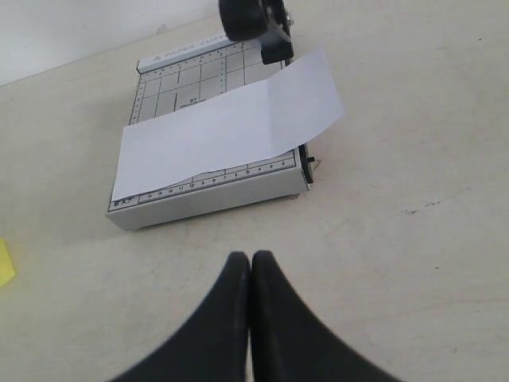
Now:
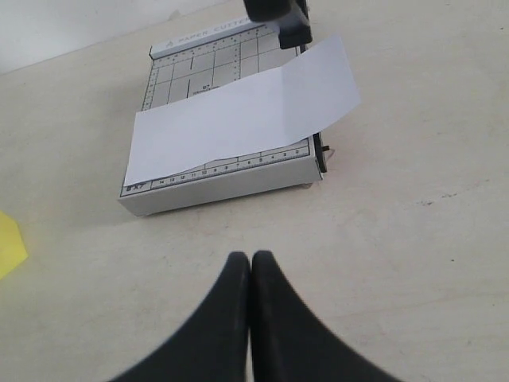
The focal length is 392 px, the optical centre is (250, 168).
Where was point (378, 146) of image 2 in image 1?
[363, 156]
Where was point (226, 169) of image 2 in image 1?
[213, 181]
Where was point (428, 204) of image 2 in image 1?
[412, 213]
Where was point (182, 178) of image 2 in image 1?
[170, 192]
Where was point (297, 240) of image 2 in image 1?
[285, 251]
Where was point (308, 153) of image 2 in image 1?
[294, 165]
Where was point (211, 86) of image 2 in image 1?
[198, 99]
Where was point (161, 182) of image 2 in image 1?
[149, 196]
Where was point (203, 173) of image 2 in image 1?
[191, 187]
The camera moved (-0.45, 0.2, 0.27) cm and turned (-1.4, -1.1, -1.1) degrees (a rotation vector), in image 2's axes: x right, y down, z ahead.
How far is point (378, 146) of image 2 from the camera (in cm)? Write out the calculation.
Same point in image 1: (363, 156)
Lens distortion: small
Without the rotation = (363, 156) rotated by (1.4, 1.1, 1.1) degrees = (372, 149)
Shift in x = 372 - 378 = -6 px, too small to triangulate
Depth by eye ~ 33.4 cm
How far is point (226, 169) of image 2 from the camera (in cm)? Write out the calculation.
Same point in image 1: (213, 181)
Lens distortion: small
Without the rotation = (213, 181) rotated by (1.4, 1.1, 1.1) degrees = (220, 171)
Shift in x = 220 - 226 = -6 px, too small to triangulate
Depth by eye ~ 32.4 cm
